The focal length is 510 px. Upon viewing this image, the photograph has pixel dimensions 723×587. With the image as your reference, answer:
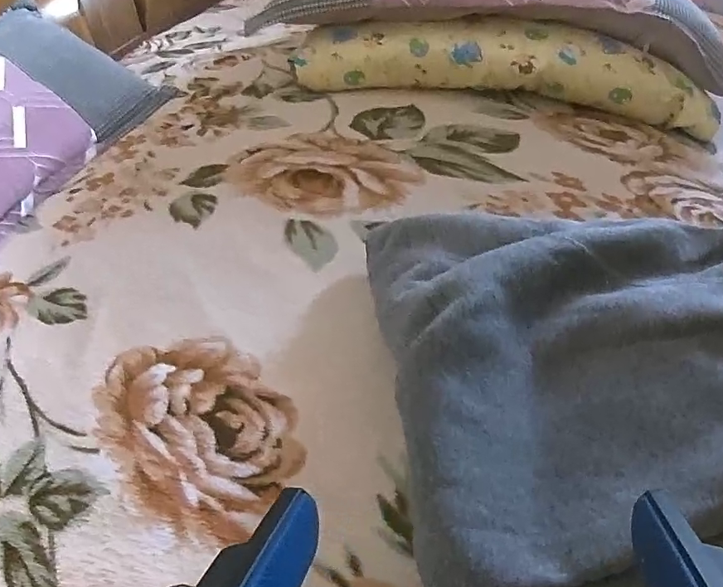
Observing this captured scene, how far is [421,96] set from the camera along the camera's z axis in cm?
55.5

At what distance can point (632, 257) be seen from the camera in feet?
0.829

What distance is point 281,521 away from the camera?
0.334 ft

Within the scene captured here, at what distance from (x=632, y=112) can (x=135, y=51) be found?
0.836 metres

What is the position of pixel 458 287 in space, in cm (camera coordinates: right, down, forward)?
(4.3, -0.3, 22.8)

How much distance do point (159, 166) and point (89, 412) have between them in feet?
1.029

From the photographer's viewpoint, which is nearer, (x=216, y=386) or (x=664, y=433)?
(x=664, y=433)

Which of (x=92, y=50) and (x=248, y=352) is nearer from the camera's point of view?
(x=248, y=352)

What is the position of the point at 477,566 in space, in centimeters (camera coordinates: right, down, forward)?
(3.9, 10.0, 16.5)

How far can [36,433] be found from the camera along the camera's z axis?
277mm

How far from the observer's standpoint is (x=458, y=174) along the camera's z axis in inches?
17.19

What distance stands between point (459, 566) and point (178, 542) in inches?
5.53

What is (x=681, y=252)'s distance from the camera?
0.852 feet

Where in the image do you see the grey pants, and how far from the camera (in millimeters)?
[613,395], 207 millimeters

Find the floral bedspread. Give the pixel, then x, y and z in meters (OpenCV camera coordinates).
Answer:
[190,312], at (-0.121, 0.011, 0.345)

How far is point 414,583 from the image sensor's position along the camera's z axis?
0.196 meters

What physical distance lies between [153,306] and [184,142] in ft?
0.887

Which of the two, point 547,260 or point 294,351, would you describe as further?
point 294,351

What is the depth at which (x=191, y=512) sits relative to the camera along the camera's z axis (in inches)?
9.16
